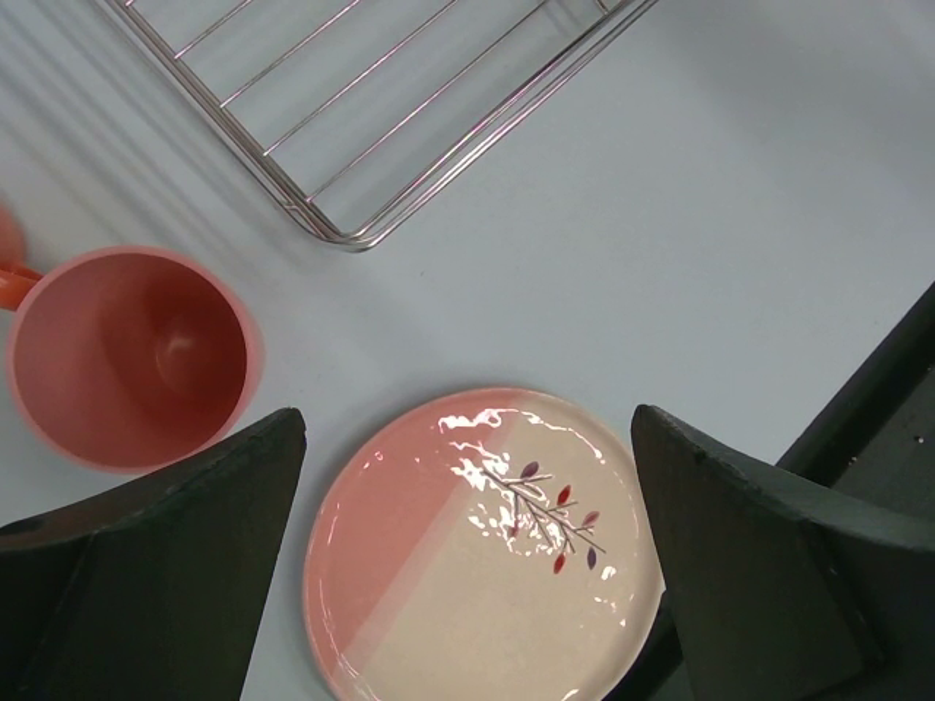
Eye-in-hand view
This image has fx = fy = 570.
If only the right half of the picture were kept, would the orange cup be cropped out?
Answer:
yes
Pushing it toward the image centre, which direction does the orange cup go: right or left?
Answer:
right
